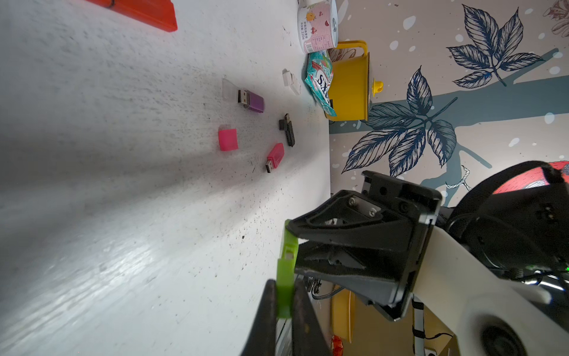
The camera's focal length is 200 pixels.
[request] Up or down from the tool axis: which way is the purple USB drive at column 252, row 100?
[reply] up
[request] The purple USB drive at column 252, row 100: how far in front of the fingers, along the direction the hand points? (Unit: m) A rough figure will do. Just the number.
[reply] 0.17
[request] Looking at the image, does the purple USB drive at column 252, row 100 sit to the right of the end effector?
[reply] no
